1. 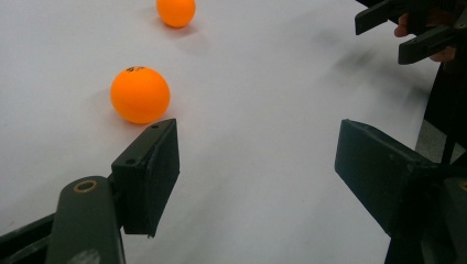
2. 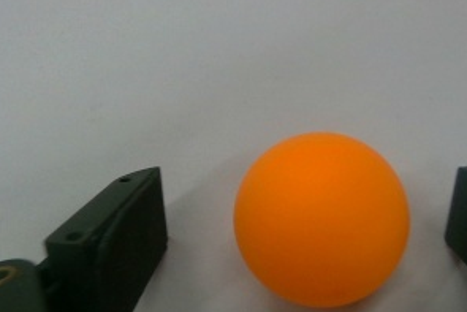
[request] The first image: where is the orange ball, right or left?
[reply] Left
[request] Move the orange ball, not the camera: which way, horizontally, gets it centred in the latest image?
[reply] Left
